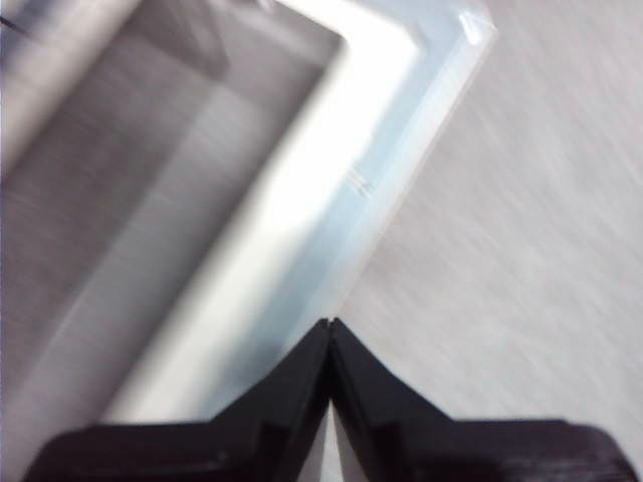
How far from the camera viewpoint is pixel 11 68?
0.687ft

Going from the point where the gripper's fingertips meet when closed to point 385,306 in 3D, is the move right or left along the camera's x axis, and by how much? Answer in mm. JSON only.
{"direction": "right", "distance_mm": 25}

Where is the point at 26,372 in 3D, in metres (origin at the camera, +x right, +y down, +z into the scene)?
(-0.128, 0.055, 0.194)

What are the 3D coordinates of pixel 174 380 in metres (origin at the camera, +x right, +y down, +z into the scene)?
(-0.066, 0.060, 0.197)

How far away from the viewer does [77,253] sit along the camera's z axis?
20.3 cm

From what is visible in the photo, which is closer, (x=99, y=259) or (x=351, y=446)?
(x=351, y=446)

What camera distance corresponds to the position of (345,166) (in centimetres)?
21.7

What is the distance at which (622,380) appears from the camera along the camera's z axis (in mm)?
212

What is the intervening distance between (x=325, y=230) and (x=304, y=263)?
0.059 ft

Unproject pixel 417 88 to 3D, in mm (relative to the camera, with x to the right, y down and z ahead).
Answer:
(44, -76, 226)

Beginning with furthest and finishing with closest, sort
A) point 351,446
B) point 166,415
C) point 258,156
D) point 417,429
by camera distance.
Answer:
1. point 258,156
2. point 166,415
3. point 351,446
4. point 417,429

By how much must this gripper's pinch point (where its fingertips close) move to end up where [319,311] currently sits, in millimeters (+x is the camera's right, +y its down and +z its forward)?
(-5, 2, 83)

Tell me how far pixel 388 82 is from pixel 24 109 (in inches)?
6.73

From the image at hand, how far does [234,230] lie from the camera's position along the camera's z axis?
20.9cm

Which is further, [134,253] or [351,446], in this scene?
[134,253]

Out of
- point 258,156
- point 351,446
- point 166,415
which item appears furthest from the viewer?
point 258,156

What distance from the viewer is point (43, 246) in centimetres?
20.2

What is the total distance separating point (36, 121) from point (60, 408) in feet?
0.42

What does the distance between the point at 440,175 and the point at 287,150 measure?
0.07 m

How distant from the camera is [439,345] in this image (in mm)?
208

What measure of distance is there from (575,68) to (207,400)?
0.786 feet

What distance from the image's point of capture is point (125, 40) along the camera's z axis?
0.22 metres

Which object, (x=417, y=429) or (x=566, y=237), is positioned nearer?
(x=417, y=429)

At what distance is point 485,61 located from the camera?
231 millimetres

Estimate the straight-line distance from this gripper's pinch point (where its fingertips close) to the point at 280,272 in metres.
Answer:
0.09

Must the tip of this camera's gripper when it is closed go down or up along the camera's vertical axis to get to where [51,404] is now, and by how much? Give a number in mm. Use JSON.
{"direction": "down", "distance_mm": 39}

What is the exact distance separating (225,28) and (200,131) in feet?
0.18
